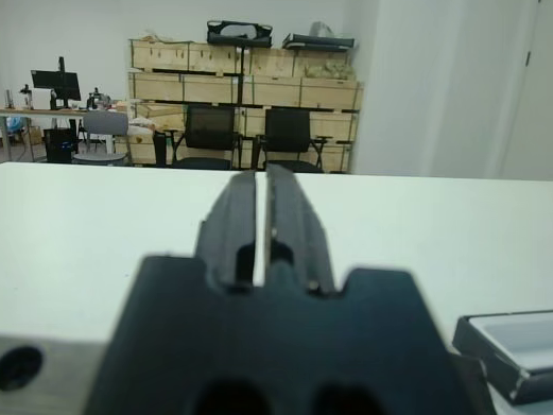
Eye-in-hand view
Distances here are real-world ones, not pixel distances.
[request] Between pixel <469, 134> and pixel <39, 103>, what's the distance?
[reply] about 436 cm
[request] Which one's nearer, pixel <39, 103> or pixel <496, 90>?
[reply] pixel <496, 90>
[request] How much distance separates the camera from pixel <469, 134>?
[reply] about 270 cm
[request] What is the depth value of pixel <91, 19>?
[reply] about 372 cm
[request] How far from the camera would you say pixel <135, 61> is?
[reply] about 295 cm
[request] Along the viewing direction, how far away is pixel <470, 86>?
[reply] about 263 cm
